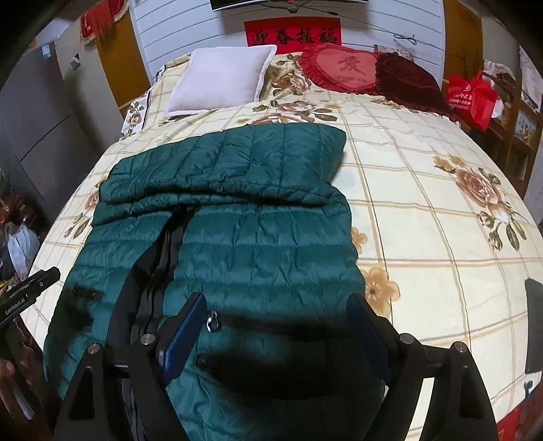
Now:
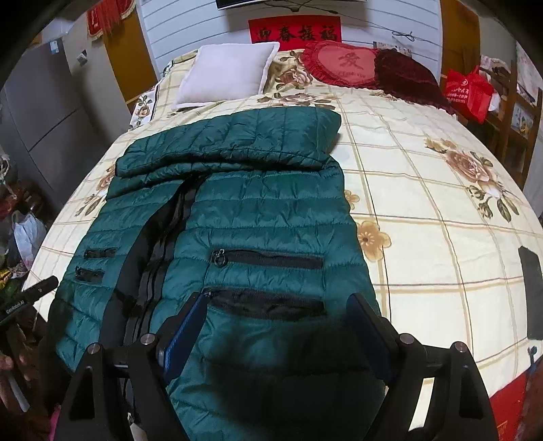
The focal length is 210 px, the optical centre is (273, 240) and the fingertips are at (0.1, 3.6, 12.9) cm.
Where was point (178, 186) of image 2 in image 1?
[164, 221]
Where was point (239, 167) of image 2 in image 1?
[231, 200]
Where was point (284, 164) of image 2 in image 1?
[283, 199]
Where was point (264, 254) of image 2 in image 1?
[262, 320]
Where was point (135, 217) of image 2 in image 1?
[121, 256]
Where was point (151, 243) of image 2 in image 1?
[138, 293]
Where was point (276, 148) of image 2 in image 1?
[273, 181]
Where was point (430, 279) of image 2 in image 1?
[438, 332]
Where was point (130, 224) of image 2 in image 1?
[116, 264]
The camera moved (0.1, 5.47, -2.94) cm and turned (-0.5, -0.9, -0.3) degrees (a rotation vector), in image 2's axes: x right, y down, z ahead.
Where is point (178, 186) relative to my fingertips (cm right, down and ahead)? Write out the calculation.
Match in image 1: (164, 221)
Lens distortion: too large to triangulate
Depth by eye ≈ 30.5 cm
Right of the camera ≈ -15.4 cm
Down from the camera ≈ -8.7 cm
Offset = (right, down, depth) - fingertips = (-15.4, -8.7, 30.5) - (0.1, 3.6, 12.9) = (-15.5, -12.3, 17.6) cm
Between the fingers? no
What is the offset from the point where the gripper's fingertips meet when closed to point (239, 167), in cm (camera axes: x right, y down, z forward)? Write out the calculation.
Match in image 1: (231, 200)
Lens distortion: too large to triangulate
Depth by eye ≈ 29.3 cm
Right of the camera ≈ -5.0 cm
Down from the camera ≈ -10.9 cm
Offset = (right, down, depth) - fingertips = (-5.0, -10.9, 29.3) - (0.1, 3.6, 12.9) = (-5.1, -14.5, 16.4) cm
Between the fingers? no
